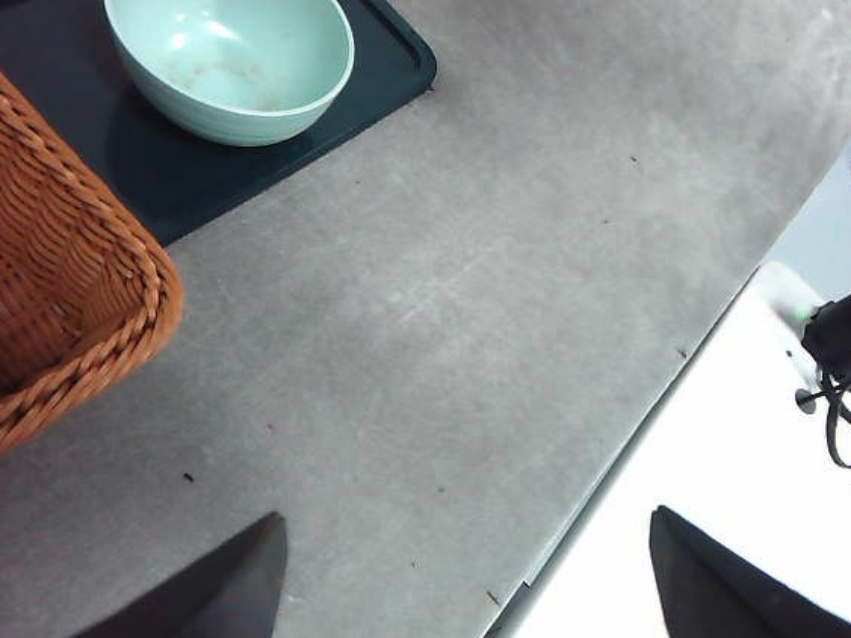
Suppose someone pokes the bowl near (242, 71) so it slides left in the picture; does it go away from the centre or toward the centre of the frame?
away from the centre
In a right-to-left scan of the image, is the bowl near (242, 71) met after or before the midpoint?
after
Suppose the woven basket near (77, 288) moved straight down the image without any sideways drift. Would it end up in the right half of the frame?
no
